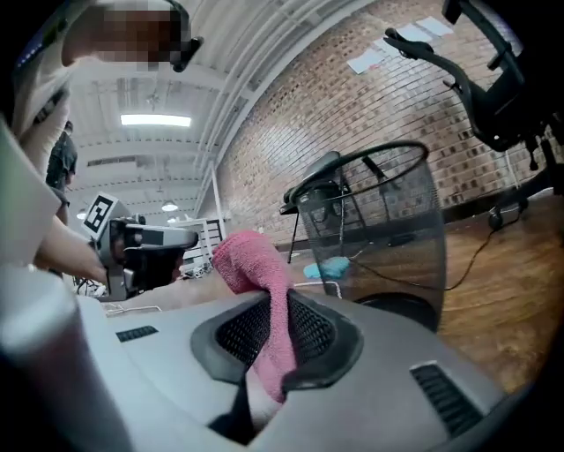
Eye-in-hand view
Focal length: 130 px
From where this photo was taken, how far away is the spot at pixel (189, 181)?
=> Approximately 404.4 centimetres.
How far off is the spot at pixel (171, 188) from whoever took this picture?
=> About 368.8 centimetres.
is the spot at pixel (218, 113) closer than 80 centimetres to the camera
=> no
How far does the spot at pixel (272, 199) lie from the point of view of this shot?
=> Roughly 174.5 centimetres.
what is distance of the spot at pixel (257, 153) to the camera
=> The camera is 185.4 centimetres from the spot at pixel (257, 153).
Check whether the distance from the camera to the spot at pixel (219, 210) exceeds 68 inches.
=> yes
